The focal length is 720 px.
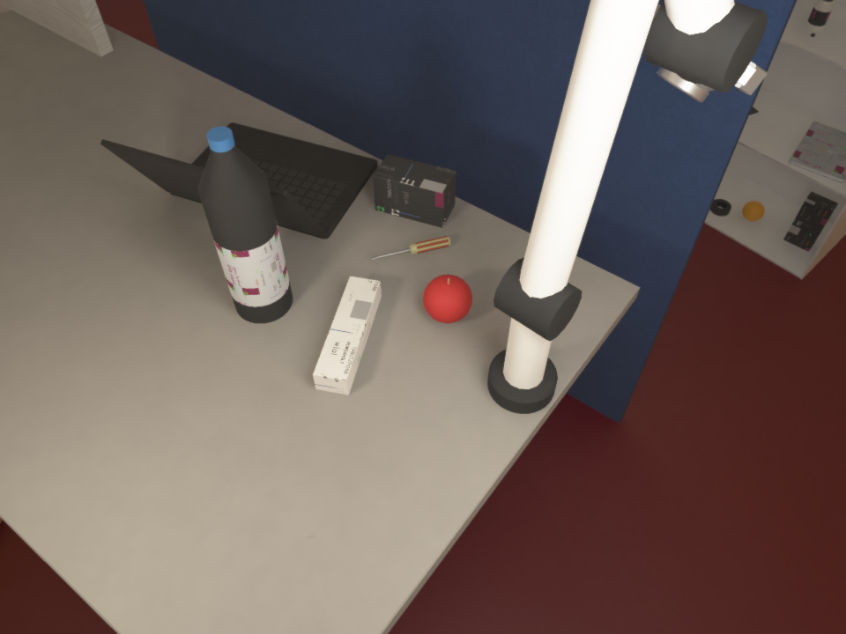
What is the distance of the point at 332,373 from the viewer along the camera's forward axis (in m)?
0.970

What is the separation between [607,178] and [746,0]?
40.7cm

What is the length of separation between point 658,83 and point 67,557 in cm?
109.0

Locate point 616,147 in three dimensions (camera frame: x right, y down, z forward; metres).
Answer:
(0.349, -0.306, 1.292)

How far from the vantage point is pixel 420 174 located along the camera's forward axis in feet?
3.840

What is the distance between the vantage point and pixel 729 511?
167.8cm

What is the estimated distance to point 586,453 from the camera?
5.819 feet

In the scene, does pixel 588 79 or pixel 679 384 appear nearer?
pixel 588 79

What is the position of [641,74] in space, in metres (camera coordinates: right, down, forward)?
(0.358, -0.397, 1.169)

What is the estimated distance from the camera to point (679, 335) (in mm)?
2005

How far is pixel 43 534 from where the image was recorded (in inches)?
34.16

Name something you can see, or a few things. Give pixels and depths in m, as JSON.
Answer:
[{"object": "bottle", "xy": [244, 231], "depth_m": 0.926}]

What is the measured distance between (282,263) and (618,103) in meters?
0.542

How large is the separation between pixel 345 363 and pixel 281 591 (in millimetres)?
303

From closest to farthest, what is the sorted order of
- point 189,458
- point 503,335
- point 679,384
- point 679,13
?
point 679,13 → point 189,458 → point 503,335 → point 679,384

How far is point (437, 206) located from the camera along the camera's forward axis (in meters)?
1.167

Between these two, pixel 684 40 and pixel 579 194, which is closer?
pixel 684 40

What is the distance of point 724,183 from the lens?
240.0 centimetres
